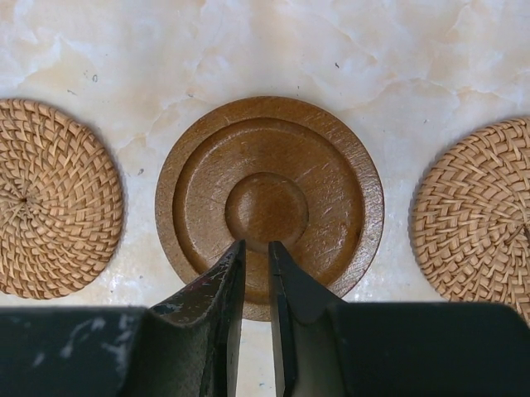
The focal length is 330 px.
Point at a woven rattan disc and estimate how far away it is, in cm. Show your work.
Position in the image: (61, 207)
Opposite edges: (61, 113), (61, 295)
Apparent span = 295 - 113 = 182 px
Actual span ≈ 9.8 cm
Depth = focal length * actual span / apparent span = 330 * 9.8 / 182 = 17.8 cm
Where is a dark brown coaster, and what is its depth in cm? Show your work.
Position in the image: (269, 169)
Opposite edges: (160, 240), (375, 170)
Apparent span = sqrt((375 - 160)^2 + (240 - 170)^2) = 226 px
Actual span ≈ 10.9 cm
Depth = focal length * actual span / apparent span = 330 * 10.9 / 226 = 15.9 cm
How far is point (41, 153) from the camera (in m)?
0.16
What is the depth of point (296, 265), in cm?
10.9
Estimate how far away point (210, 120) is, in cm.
14.9
